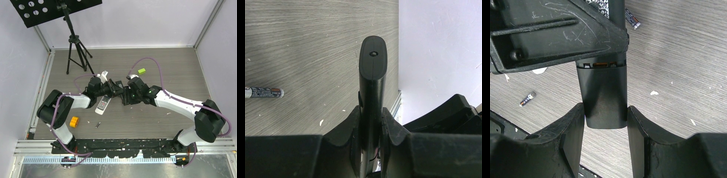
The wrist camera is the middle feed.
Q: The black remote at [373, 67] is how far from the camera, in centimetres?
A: Around 8.2 centimetres.
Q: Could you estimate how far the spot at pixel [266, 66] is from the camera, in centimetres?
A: It's roughly 16.1 centimetres from the lens.
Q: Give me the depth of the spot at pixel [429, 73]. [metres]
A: About 0.675 metres.
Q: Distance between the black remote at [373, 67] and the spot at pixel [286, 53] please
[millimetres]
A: Somewhere around 136 millimetres.
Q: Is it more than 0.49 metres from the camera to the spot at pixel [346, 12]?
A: No.
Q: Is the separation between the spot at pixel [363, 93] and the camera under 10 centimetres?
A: Yes.
